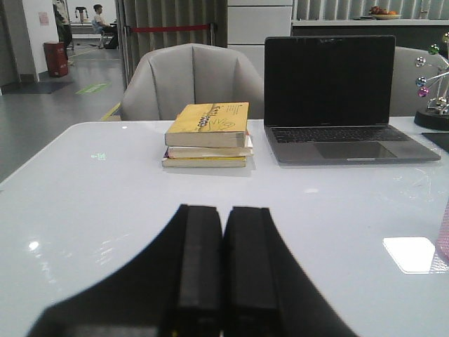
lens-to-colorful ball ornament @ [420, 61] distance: 82 centimetres
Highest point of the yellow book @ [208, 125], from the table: 7 centimetres
